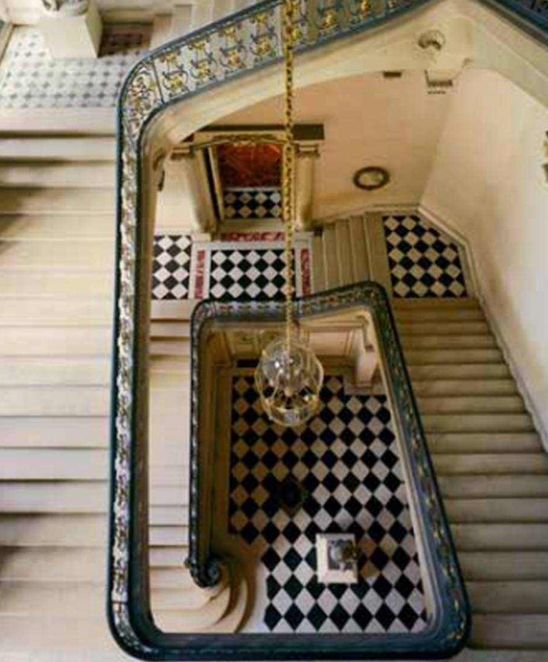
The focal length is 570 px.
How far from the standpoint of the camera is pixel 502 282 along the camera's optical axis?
21.3 ft

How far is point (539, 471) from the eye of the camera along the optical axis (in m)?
5.47

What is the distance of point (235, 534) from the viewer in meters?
6.87

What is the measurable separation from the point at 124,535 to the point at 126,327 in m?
1.40

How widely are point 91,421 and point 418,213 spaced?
17.6ft

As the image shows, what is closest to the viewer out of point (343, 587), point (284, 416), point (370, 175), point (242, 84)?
point (284, 416)

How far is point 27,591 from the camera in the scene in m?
5.10

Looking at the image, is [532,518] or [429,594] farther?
[532,518]

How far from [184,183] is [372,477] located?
168 inches

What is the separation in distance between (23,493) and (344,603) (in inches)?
136

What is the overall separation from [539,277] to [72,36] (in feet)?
17.1

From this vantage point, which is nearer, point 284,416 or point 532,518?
point 284,416

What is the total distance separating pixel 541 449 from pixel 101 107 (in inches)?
212

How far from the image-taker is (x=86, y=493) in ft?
16.9

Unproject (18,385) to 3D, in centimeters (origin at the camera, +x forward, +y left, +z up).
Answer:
(524, 227, -47)

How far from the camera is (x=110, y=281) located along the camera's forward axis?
5.38 m

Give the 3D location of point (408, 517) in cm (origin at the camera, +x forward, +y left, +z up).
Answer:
(684, -159, -218)

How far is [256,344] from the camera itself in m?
7.67

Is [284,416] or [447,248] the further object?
[447,248]

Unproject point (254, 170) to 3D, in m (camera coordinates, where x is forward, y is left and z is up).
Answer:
(8.04, 0.27, 2.31)

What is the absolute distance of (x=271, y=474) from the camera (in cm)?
731

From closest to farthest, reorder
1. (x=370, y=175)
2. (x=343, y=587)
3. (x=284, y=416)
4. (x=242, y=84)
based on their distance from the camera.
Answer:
(x=284, y=416) < (x=242, y=84) < (x=343, y=587) < (x=370, y=175)

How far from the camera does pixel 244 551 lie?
22.0 feet
